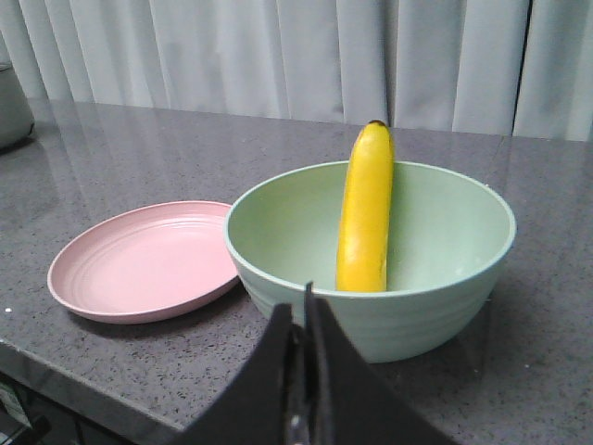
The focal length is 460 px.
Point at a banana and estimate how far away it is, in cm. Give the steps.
Location: (361, 264)
Edge pixels: (343, 204), (389, 207)
Size in pixels = √((389 − 343)² + (207 − 204)²) = 46 px
Real size ≈ 3.8 cm
Distance = focal length × real size ÷ size in pixels = 460 × 3.8 ÷ 46 = 38.0 cm
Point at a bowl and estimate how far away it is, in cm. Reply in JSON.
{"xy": [451, 226], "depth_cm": 37.4}
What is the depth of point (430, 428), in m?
0.065
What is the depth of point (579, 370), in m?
0.308
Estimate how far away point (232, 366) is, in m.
0.333
